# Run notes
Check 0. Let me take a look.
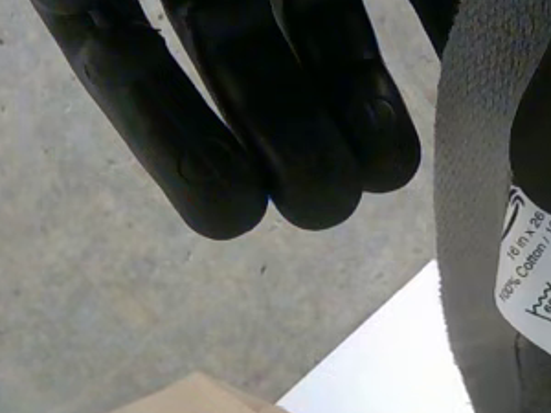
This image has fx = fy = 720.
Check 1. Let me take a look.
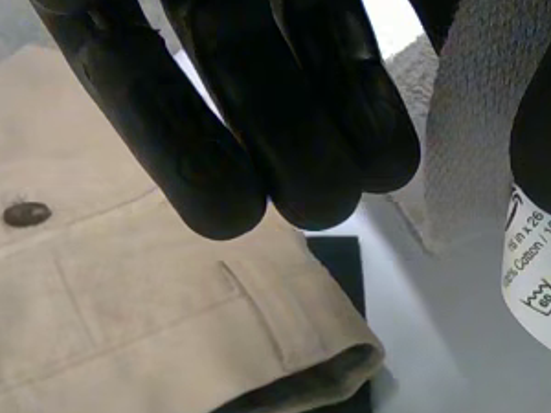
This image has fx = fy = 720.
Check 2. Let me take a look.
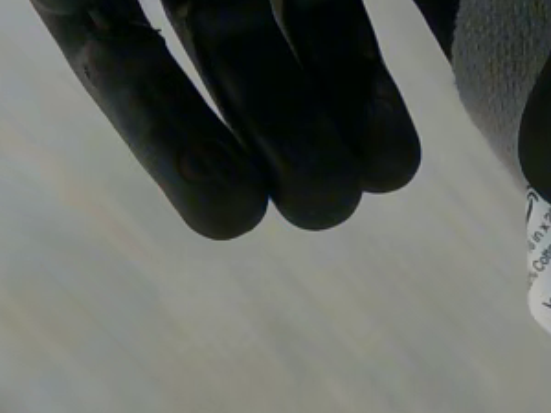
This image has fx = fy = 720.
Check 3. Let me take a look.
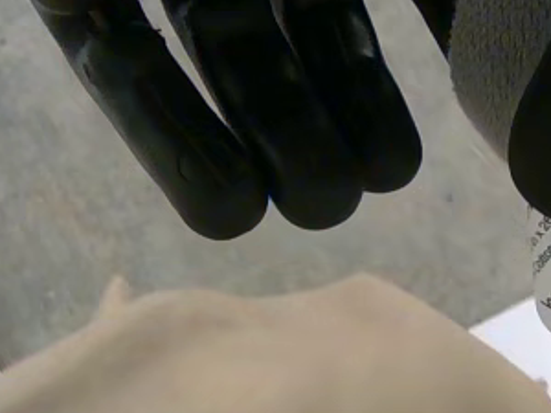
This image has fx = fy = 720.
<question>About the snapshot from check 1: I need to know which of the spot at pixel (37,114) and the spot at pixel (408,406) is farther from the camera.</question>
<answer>spot at pixel (37,114)</answer>
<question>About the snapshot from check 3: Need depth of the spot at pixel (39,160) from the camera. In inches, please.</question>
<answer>22.0</answer>
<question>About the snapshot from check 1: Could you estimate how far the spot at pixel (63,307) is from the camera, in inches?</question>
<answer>9.5</answer>
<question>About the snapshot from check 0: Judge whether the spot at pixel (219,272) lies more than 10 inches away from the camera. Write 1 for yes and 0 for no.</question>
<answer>1</answer>
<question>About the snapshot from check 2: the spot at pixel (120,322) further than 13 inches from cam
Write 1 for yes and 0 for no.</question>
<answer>1</answer>
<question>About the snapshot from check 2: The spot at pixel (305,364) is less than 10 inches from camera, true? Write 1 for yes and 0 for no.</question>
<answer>0</answer>
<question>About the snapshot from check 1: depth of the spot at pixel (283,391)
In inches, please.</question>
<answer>8.8</answer>
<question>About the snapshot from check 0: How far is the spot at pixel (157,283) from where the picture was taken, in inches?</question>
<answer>25.2</answer>
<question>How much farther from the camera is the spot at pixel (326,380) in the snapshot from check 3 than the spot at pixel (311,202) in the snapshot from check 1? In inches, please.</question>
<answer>4.9</answer>
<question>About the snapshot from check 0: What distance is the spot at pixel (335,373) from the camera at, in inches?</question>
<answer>24.0</answer>
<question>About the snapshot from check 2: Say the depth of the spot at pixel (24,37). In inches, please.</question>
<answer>22.0</answer>
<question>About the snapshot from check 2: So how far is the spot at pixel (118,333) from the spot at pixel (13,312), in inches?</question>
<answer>2.9</answer>
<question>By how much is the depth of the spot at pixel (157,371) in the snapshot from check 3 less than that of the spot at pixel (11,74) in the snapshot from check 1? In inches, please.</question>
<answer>8.1</answer>
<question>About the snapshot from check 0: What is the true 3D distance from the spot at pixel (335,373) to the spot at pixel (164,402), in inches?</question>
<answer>7.3</answer>
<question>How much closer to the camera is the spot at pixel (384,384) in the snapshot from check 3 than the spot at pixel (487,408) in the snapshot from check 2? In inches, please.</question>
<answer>12.3</answer>
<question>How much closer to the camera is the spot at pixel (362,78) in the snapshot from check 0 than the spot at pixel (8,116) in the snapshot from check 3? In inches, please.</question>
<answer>16.5</answer>
